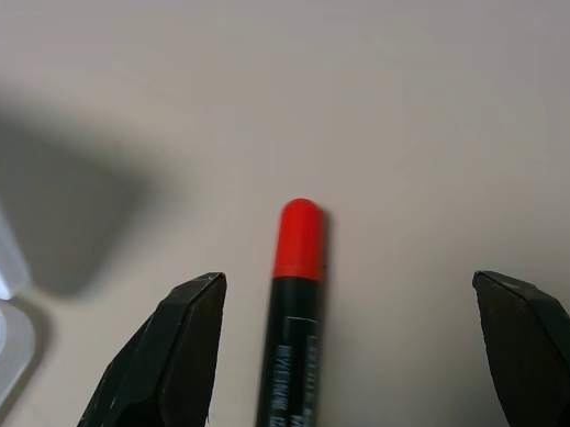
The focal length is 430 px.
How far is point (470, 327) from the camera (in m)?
0.147
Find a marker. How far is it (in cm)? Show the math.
Location: (285, 425)
Edges: (268, 322), (319, 324)
Size in pixels = √((319 - 268)² + (324 - 322)²) = 51 px
Physical size ≈ 1.7 cm
Distance from the camera = focal length × physical size / size in pixels = 430 × 1.7 / 51 = 14.3 cm
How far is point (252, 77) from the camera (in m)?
0.189
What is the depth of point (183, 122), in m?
0.186
